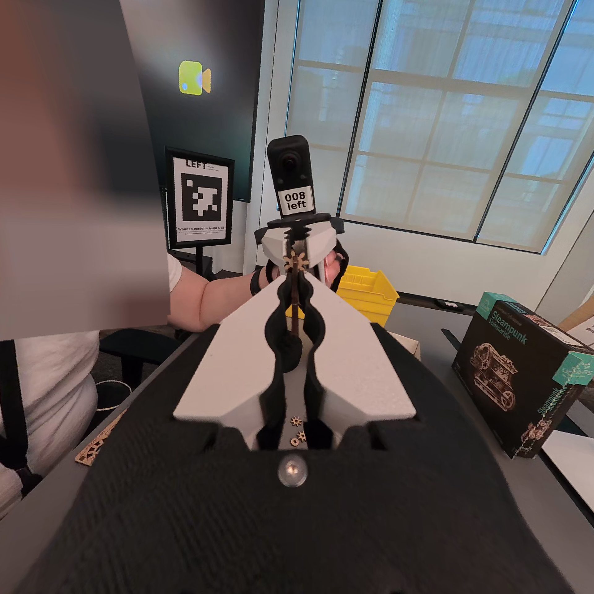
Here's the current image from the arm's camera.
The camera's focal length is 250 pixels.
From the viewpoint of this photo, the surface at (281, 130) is 2.6 m away.
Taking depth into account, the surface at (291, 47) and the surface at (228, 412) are 3.3 m apart.
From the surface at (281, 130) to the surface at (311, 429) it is 3.0 m.
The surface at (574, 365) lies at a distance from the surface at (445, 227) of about 3.0 m.
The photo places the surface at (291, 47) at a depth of 2.3 m.
